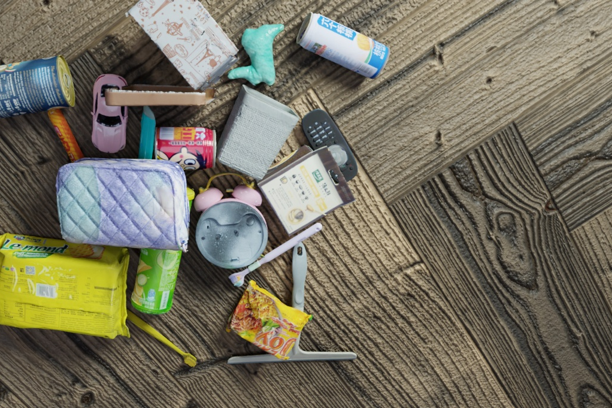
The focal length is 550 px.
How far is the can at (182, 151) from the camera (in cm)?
85.9
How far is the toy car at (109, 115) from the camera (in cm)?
84.7
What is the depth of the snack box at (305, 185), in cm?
90.1
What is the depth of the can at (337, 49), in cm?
83.6
